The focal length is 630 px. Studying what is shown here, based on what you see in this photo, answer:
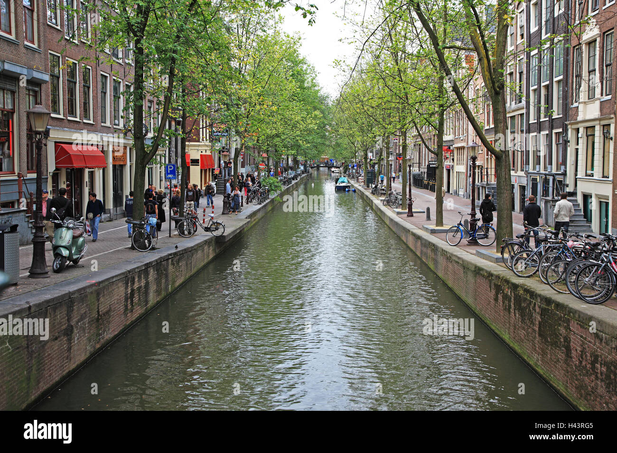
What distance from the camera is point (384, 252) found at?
23.5 metres

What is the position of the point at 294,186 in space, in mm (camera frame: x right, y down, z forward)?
(-1649, -4669, 73875)

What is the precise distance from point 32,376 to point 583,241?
959 cm

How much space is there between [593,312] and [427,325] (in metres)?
5.23

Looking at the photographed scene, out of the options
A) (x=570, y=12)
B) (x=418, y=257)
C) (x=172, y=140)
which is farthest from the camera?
(x=172, y=140)

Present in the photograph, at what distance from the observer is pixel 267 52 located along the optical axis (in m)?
37.3

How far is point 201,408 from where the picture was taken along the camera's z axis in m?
8.68

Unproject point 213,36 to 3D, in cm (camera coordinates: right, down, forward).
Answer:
(-278, -557, 1833)

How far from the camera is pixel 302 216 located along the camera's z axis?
3875cm

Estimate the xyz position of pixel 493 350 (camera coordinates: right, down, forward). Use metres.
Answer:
(3.37, 2.27, 11.45)

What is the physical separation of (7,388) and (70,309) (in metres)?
1.97

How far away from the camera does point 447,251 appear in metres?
17.3

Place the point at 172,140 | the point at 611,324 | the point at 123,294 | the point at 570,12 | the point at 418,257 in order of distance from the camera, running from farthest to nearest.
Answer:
the point at 172,140, the point at 570,12, the point at 418,257, the point at 123,294, the point at 611,324

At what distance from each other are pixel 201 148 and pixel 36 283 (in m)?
42.2

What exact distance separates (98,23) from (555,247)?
519 inches

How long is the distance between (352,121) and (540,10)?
31.7 m

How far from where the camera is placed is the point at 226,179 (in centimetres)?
5350

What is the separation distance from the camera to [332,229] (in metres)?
31.1

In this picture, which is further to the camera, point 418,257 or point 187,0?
point 418,257

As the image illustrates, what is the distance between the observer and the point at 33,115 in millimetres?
11422

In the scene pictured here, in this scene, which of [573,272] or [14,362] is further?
[573,272]

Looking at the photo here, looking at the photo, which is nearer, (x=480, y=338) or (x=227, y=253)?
(x=480, y=338)

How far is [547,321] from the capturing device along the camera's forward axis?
9.54 meters
